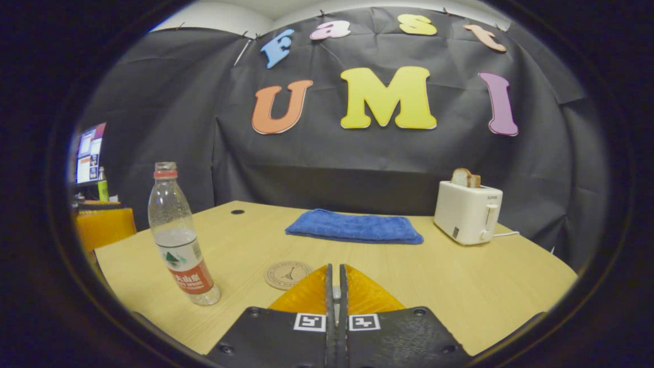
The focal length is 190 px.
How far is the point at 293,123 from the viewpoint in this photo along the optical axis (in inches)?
29.21

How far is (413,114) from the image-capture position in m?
0.567

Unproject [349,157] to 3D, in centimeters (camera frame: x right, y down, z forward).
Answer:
(8.3, -11.0, 66.1)

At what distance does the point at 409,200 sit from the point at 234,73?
1.328 m

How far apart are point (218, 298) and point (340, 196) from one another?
1.878 feet

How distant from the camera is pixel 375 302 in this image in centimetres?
8.0

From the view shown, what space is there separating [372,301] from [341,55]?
0.948 meters

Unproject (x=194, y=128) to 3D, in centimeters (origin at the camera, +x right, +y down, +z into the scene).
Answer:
(-75.8, -35.6, 78.2)

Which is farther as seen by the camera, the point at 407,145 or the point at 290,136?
the point at 290,136

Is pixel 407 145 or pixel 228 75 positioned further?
pixel 228 75

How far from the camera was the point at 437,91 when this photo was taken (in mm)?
509

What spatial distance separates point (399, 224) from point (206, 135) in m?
1.051

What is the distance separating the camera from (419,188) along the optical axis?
1.948 ft

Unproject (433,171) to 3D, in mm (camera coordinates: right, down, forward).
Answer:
(372, -52, 559)

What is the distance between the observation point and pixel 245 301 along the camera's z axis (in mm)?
201

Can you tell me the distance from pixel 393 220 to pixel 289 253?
343mm

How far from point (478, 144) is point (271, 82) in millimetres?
1007

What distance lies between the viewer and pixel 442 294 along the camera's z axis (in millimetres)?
202

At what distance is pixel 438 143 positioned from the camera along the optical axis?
538 mm

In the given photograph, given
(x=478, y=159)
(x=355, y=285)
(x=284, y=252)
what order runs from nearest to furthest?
(x=355, y=285)
(x=284, y=252)
(x=478, y=159)

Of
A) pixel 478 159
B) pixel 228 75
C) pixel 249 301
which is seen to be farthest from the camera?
pixel 228 75

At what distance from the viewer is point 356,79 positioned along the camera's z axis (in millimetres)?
633

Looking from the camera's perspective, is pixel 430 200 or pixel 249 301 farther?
pixel 430 200
